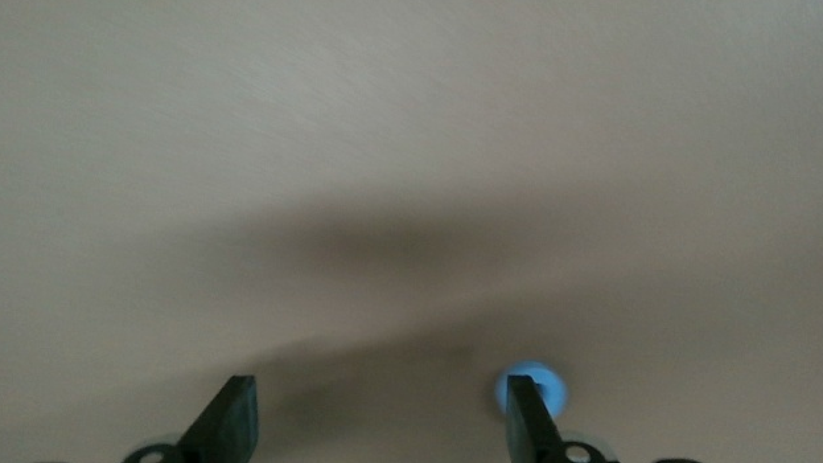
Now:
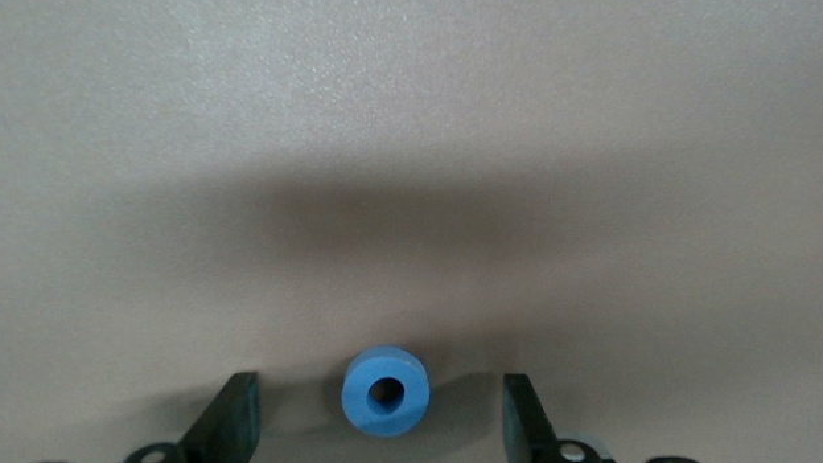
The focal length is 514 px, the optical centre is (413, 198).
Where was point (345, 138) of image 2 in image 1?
[500, 213]
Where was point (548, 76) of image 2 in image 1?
[637, 166]
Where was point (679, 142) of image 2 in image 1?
[727, 209]
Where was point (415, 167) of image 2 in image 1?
[547, 232]
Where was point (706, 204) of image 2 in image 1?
[747, 252]
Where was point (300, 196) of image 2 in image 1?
[468, 254]
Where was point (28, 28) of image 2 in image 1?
[290, 144]
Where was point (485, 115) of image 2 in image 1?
[594, 195]
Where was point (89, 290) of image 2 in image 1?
[321, 325]
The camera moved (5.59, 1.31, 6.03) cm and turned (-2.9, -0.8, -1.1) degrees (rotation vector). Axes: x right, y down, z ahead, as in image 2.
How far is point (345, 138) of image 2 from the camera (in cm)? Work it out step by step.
In image 1: (500, 213)
Lens distortion: small
Without the rotation = (500, 213) rotated by (2.9, 0.8, 1.1) degrees = (507, 189)
Disparity in x = 507 − 345 = 162 px
Pixels from centre = 507 − 413 = 94 px
Depth = (focal length × move right − pixels from centre × move ahead) / disparity = (514 × 5.59 − 94 × 6.03) / 162 = (2873.26 − 566.82) / 162 = 2306.44 / 162 = 14.2 cm
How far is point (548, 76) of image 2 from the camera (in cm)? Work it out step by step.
In image 1: (637, 166)
Lens distortion: small
Without the rotation = (637, 166) rotated by (2.9, 0.8, 1.1) degrees = (647, 144)
Disparity in x = 647 − 548 = 99 px
Pixels from centre = 647 − 413 = 234 px
Depth = (focal length × move right − pixels from centre × move ahead) / disparity = (514 × 5.59 − 234 × 6.03) / 99 = (2873.26 − 1411.02) / 99 = 1462.24 / 99 = 14.8 cm
